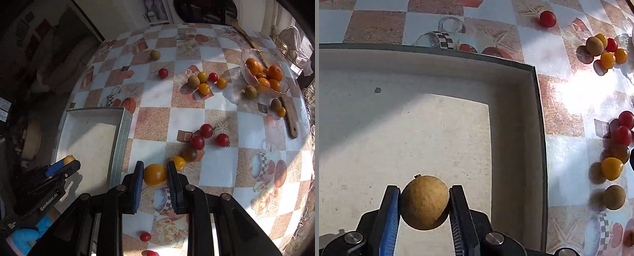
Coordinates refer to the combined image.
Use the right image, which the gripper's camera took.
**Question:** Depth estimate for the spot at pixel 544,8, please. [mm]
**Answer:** Approximately 296mm.

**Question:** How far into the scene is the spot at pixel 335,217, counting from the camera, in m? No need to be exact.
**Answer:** Approximately 0.15m.

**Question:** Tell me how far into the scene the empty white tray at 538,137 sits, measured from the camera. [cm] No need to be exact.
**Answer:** Approximately 19cm.

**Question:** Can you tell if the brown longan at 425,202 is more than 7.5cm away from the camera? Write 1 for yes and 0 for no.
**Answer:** 1

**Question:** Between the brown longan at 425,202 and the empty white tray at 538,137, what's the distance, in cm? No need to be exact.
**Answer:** Approximately 12cm.

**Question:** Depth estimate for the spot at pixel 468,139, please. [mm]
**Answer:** Approximately 200mm.

